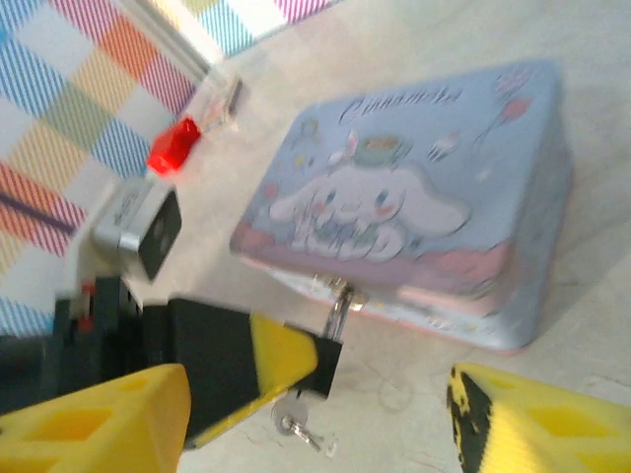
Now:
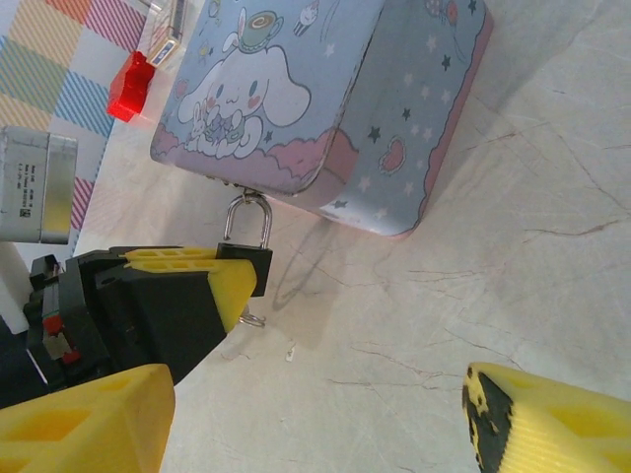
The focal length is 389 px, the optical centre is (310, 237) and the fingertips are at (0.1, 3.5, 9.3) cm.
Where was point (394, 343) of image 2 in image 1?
[451, 458]
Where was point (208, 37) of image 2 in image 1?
[305, 150]
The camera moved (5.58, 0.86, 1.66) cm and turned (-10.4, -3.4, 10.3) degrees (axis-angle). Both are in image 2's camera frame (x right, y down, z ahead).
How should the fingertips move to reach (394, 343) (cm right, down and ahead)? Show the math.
Match in image 1: (451, 458)
Lens distortion: small
Without the rotation = (451, 458) rotated by (10.4, 3.4, -10.3) degrees = (496, 349)
Shift in x = 496 − 394 = 102 px
Pixels from centre = 496 − 310 = 186 px
Depth = (focal length × move right − pixels from centre × move ahead) ÷ shift = (389 × 5.58 − 186 × 1.66) ÷ 102 = (2170.62 − 308.76) ÷ 102 = 1861.86 ÷ 102 = 18.3 cm
Right of the camera = (x − centre x) × depth ÷ focal length = (394 − 310) × 18.3 ÷ 389 = 4.0 cm
Down from the camera = (y − centre y) × depth ÷ focal length = (343 − 237) × 18.3 ÷ 389 = 5.0 cm
Offset = (right, down, depth) − fingertips = (4.0, 5.0, 18.3) − (0.1, 3.5, 9.3) = (3.9, 1.5, 9.0) cm
Would the fingertips close on that exact spot? no
